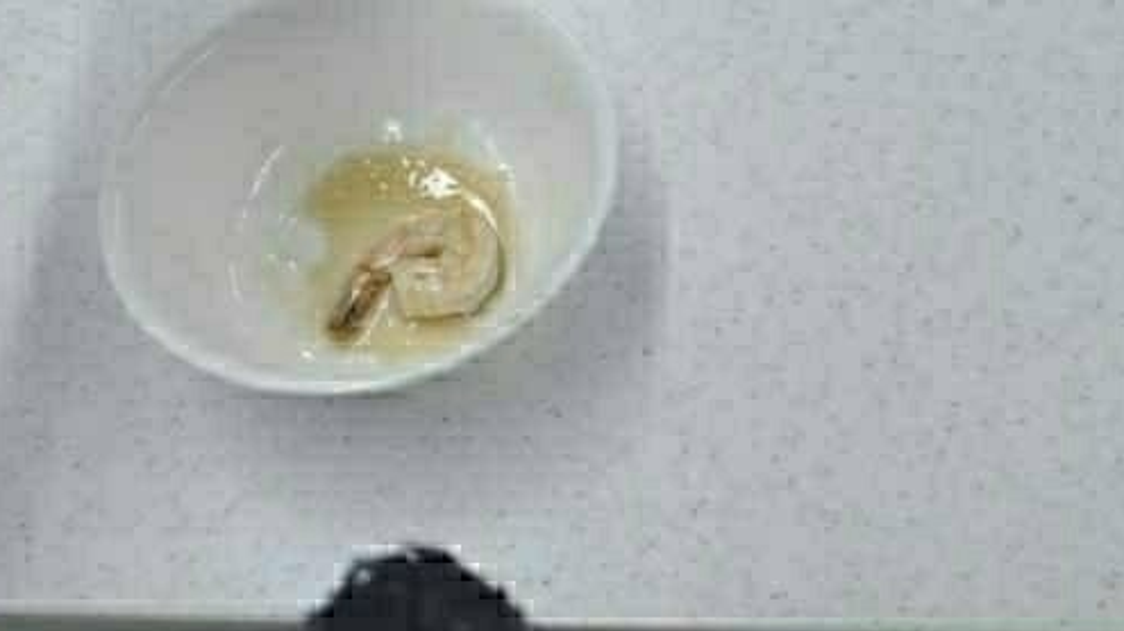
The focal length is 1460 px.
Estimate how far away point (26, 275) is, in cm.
46.7
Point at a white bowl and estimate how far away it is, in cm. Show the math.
Pixel: (191, 250)
Endpoints: (101, 197), (611, 197)
Apparent size = 611 - 101 = 510 px
True size ≈ 14.7 cm
Distance = focal length · true size / apparent size = 1460 · 14.7 / 510 = 42.1 cm
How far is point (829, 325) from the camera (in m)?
0.41
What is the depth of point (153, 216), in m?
0.43
